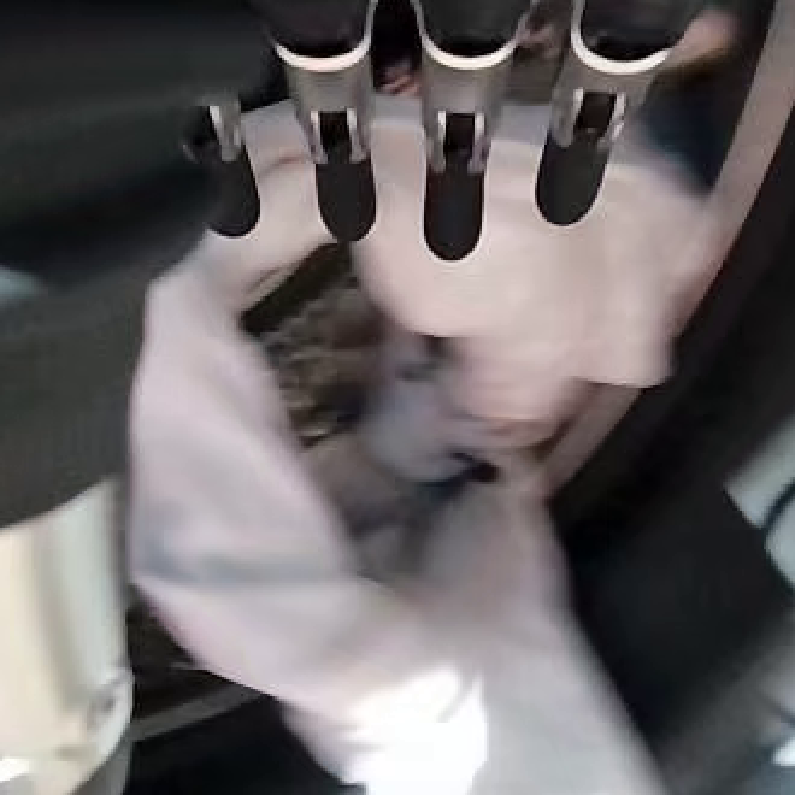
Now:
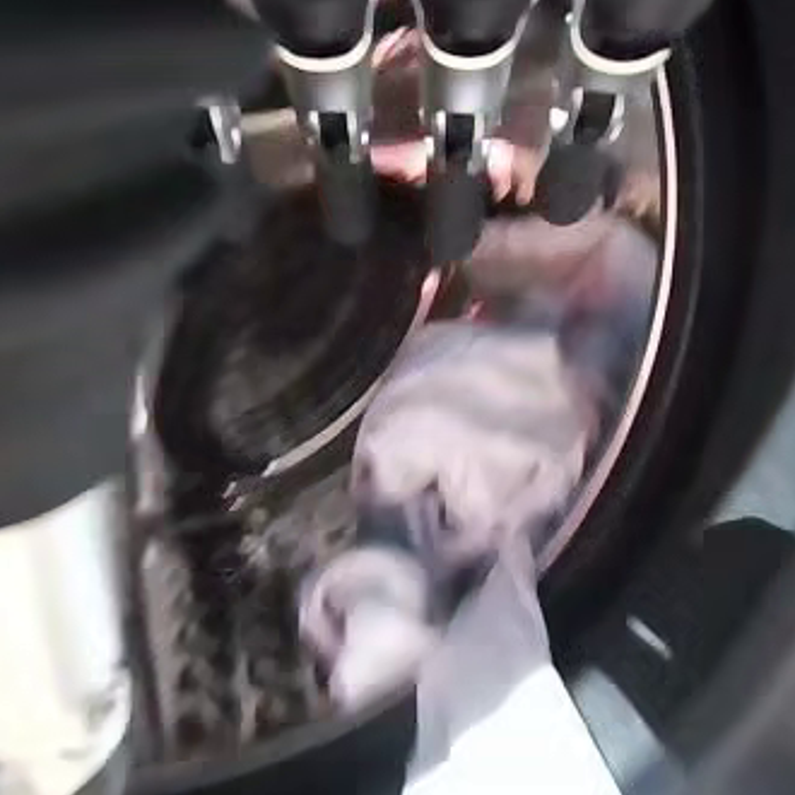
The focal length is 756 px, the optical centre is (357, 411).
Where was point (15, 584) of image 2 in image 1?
on the gripper
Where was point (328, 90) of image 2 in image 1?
on the gripper
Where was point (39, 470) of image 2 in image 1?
on the gripper
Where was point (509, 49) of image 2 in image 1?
on the gripper
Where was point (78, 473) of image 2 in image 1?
on the gripper
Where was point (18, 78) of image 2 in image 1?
on the gripper
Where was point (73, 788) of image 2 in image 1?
on the gripper
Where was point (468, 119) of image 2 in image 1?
on the gripper
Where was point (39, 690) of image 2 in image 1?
on the gripper
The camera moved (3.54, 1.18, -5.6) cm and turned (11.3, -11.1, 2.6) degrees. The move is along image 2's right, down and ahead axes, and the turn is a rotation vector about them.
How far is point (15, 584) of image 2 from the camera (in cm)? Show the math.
In image 1: it moves with the camera, so can't triangulate
Depth ≈ 7.1 cm
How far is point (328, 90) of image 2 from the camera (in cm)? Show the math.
In image 1: it moves with the camera, so can't triangulate
Depth ≈ 13.3 cm
